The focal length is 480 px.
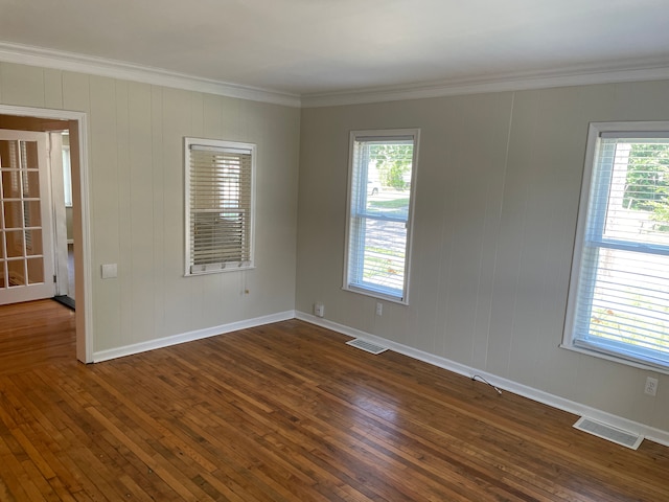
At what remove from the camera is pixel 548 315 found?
3.71 meters

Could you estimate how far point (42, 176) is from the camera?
5.75m

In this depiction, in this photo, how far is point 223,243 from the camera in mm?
4918

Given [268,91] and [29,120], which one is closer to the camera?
[268,91]

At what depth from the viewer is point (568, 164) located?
352 centimetres

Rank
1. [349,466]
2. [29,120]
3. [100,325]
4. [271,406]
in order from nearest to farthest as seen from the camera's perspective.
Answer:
[349,466], [271,406], [100,325], [29,120]

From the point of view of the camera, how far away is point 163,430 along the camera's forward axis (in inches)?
124

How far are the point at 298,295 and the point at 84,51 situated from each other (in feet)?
10.6

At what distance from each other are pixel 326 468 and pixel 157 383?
171cm

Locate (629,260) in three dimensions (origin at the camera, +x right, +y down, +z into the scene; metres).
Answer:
(2.05, 0.07, 3.34)

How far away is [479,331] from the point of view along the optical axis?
13.5 feet

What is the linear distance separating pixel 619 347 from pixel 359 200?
2.62 m

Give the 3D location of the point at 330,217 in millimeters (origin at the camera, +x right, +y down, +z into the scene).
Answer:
(-39, -366, 5184)

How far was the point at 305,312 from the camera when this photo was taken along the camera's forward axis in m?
5.61

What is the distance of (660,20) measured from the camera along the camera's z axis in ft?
7.70

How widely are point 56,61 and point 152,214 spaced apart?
1386 millimetres

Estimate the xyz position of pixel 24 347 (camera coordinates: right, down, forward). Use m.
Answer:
(-2.84, 0.89, 4.41)

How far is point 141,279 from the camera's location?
4.37m

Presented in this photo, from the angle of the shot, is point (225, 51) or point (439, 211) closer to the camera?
point (225, 51)

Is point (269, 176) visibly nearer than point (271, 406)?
No

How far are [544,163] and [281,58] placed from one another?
210 cm

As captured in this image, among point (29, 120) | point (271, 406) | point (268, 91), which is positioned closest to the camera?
point (271, 406)

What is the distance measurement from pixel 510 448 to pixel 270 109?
3.85m
